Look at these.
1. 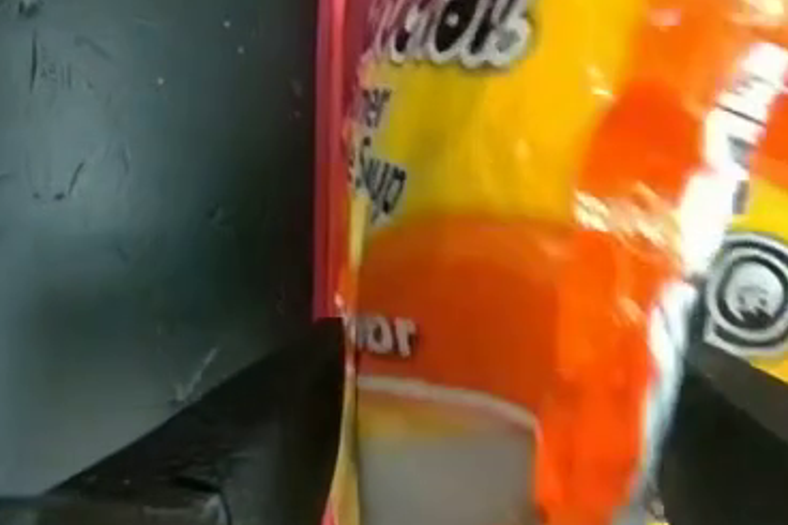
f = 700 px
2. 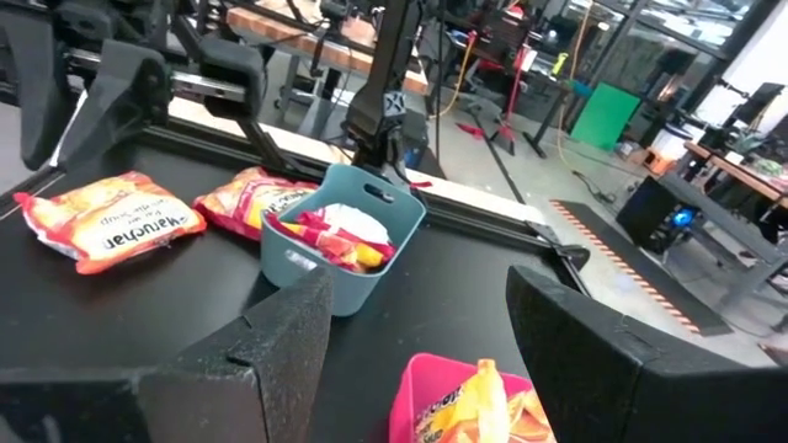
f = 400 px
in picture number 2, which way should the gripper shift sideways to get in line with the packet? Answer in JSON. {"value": "left"}
